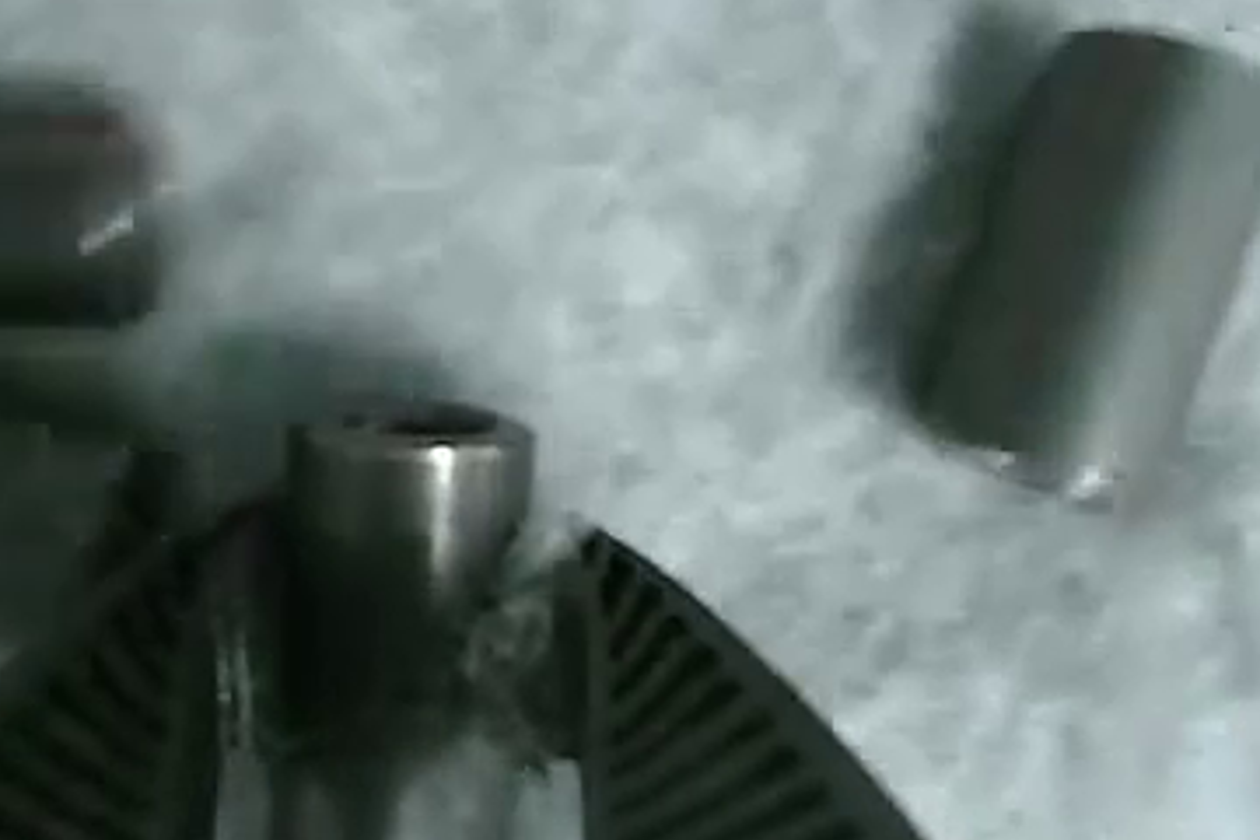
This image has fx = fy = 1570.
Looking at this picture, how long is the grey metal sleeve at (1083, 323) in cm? A ruler laid along the grey metal sleeve at (1083, 323) would read about 3.3 centimetres.
